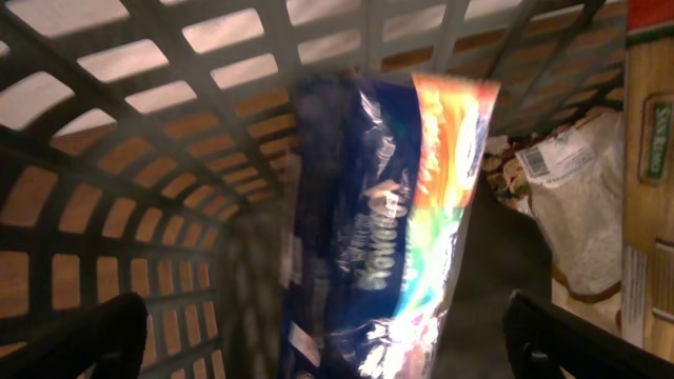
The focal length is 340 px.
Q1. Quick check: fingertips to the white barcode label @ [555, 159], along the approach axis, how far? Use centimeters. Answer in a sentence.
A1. Projected onto the approach axis, the distance from the fingertips to the white barcode label @ [555, 159] comes to 17.1 centimeters.

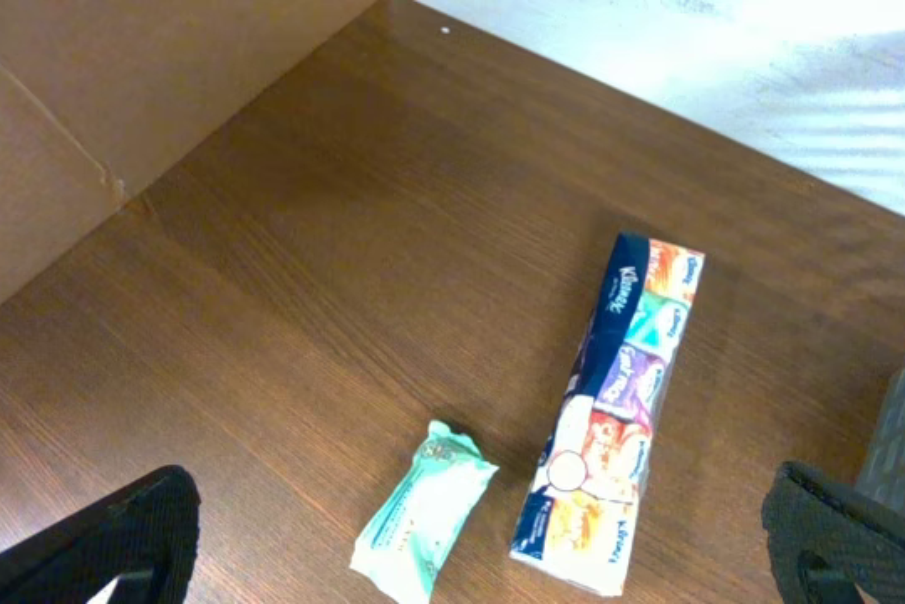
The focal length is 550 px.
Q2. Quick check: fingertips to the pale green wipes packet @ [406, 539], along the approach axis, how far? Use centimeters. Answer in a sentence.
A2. Projected onto the approach axis, the distance from the fingertips to the pale green wipes packet @ [406, 539] comes to 19.2 centimeters.

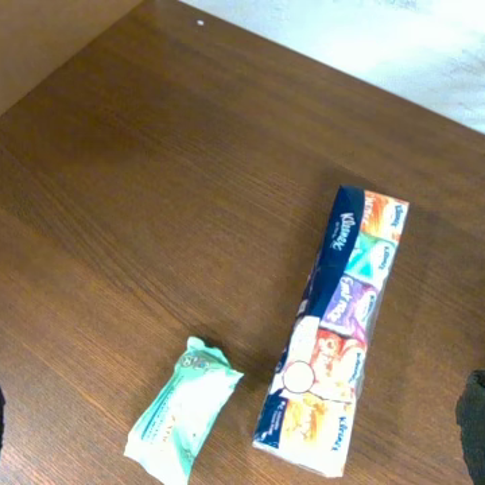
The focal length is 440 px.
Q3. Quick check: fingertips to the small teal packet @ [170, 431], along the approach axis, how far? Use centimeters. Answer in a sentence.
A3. Projected onto the approach axis, the distance from the fingertips to the small teal packet @ [170, 431] comes to 18.5 centimeters.

